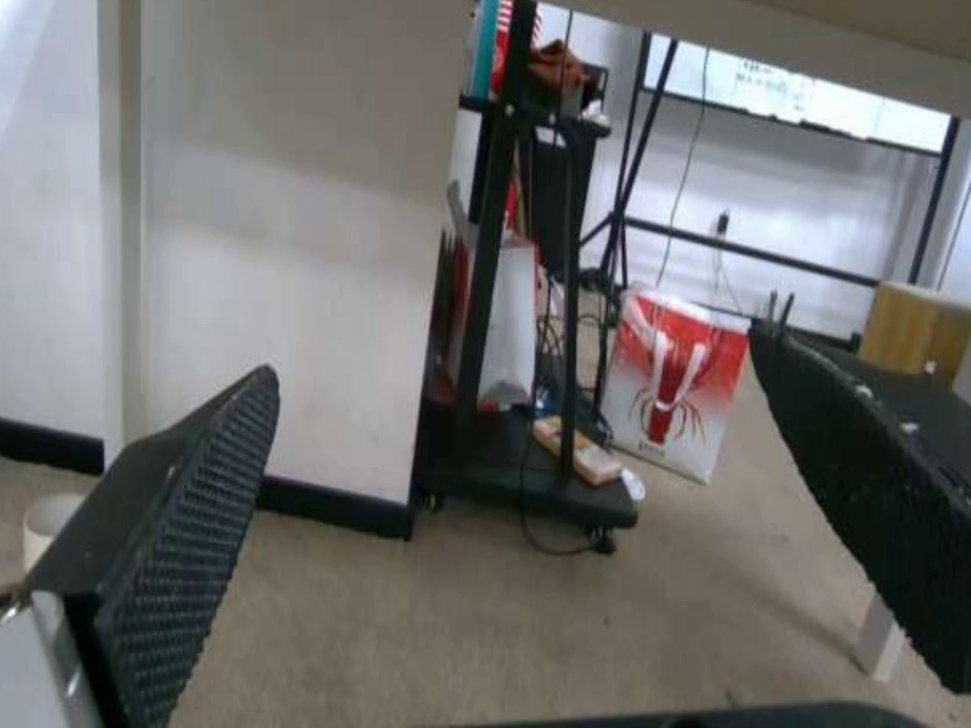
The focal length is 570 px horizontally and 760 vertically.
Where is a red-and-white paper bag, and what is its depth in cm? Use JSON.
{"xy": [677, 380], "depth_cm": 134.2}
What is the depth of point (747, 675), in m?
0.865
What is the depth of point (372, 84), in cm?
80.6
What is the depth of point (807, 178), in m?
2.915
